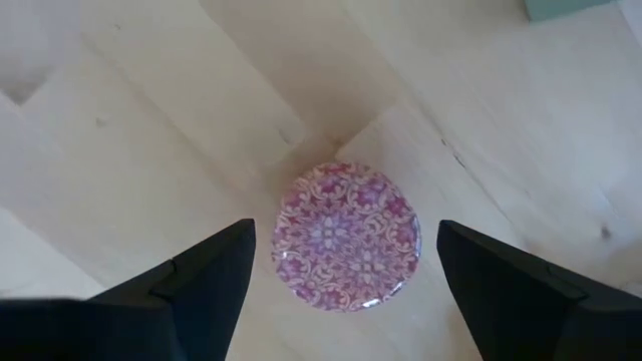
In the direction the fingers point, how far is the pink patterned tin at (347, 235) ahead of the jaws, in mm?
15 mm
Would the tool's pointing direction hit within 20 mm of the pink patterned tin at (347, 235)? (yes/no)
yes
